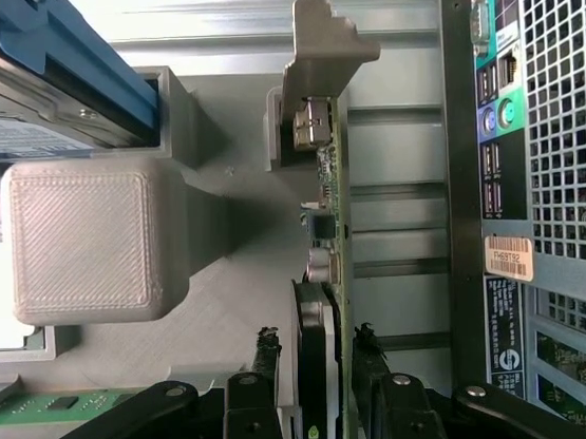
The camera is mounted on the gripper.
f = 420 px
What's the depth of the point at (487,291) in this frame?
Approximately 0.201 m.
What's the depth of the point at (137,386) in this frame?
Approximately 0.209 m.
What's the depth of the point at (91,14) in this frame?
Approximately 0.215 m.
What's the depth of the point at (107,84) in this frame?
Approximately 0.126 m.
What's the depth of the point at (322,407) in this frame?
Approximately 0.135 m.
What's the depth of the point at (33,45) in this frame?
Approximately 0.089 m.
